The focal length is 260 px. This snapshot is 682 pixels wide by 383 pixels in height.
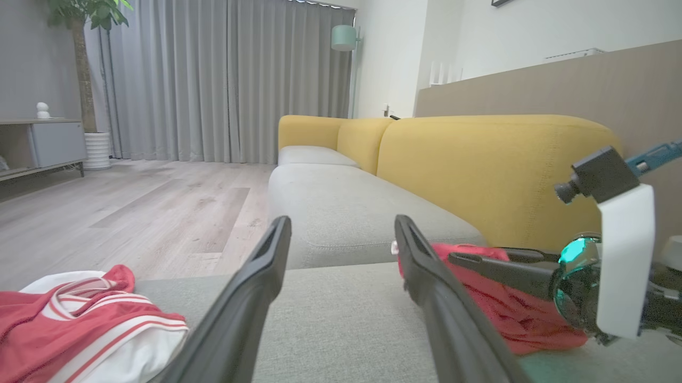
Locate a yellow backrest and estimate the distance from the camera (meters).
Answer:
(479, 170), 0.836 meters

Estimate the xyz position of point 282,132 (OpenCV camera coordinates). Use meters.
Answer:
(-0.633, -0.763, 2.804)

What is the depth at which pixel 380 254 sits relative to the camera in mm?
625

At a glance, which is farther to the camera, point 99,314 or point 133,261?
point 133,261

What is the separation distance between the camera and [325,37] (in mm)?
3319

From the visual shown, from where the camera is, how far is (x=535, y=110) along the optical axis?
3.203 ft

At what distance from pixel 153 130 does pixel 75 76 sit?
846mm

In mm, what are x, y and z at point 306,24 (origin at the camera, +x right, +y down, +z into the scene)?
(-444, -2253, 3226)

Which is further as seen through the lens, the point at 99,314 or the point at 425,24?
the point at 425,24

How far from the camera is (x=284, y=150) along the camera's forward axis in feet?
7.945

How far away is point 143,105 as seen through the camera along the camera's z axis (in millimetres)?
3040

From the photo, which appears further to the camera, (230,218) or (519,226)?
(230,218)

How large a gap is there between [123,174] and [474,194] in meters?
2.939

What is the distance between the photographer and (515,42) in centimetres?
135.7

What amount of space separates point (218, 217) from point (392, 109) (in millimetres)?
1608

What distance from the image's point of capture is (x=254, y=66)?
126.39 inches

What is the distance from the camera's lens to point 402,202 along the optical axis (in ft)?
2.882

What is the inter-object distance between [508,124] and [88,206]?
224.2 centimetres
